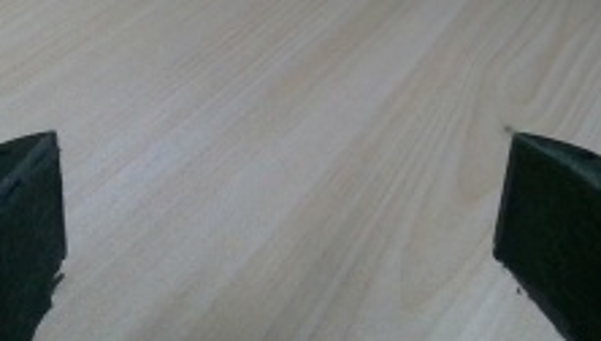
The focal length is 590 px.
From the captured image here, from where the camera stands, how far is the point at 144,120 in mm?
166

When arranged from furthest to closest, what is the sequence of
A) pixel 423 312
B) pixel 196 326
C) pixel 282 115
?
pixel 282 115
pixel 423 312
pixel 196 326

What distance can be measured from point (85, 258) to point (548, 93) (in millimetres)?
173

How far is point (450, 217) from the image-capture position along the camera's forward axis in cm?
18.1

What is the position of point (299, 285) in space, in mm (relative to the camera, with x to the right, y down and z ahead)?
(-1, 29, 154)

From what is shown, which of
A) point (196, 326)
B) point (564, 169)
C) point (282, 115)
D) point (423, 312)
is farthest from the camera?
point (282, 115)

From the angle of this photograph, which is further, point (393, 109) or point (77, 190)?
point (393, 109)

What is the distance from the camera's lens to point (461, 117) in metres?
0.20

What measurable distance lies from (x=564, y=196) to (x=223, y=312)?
0.282 ft

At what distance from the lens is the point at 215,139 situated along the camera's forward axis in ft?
0.56

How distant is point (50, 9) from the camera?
0.18 metres

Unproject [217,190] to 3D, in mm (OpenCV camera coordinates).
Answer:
(-23, 5, 162)

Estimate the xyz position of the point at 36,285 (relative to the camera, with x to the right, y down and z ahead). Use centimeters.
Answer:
(-3.7, 1.6, 7.9)

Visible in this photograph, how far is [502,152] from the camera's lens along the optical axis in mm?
202

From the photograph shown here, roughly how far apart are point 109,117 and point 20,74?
0.098 feet

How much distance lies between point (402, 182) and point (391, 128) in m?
0.02

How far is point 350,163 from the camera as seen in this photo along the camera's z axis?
0.591ft

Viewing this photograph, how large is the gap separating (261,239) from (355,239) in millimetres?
27

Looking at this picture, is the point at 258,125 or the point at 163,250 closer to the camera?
the point at 163,250

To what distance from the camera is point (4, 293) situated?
70 millimetres

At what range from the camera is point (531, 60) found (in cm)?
23.2

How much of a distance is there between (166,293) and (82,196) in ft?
0.11

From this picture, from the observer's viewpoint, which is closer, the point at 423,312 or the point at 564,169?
the point at 564,169
